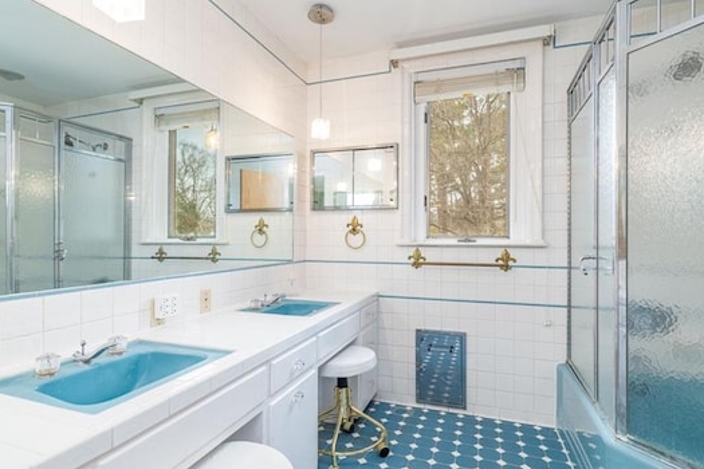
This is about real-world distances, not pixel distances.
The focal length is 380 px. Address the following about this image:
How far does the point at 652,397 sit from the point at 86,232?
220 centimetres

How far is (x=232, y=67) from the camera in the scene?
217 centimetres

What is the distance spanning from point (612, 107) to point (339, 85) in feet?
6.14

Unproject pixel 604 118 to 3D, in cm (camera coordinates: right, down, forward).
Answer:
(116, -53, 172)

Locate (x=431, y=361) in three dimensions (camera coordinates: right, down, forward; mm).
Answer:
(557, 893, 2616)

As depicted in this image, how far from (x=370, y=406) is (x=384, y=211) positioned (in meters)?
1.40

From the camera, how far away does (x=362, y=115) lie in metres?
2.83

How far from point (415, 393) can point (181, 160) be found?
212 centimetres

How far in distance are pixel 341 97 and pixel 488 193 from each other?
132 centimetres

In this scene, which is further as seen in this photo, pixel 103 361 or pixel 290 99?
pixel 290 99

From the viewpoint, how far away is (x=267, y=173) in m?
2.48

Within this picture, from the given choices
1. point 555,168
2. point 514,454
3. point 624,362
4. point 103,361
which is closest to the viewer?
point 103,361

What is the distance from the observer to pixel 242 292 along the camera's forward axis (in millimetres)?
2191

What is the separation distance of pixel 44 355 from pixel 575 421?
2290 mm

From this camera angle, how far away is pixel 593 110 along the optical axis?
1.86m

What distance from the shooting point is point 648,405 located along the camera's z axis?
4.60ft

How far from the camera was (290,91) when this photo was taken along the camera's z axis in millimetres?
2763

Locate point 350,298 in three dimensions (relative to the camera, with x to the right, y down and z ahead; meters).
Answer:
(-0.01, 0.43, 2.50)

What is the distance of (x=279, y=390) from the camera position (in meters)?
1.45

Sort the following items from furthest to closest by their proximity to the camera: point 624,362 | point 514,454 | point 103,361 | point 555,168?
point 555,168, point 514,454, point 624,362, point 103,361

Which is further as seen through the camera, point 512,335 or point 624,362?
point 512,335

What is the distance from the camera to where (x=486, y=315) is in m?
2.51

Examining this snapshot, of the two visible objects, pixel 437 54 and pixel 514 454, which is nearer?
pixel 514 454
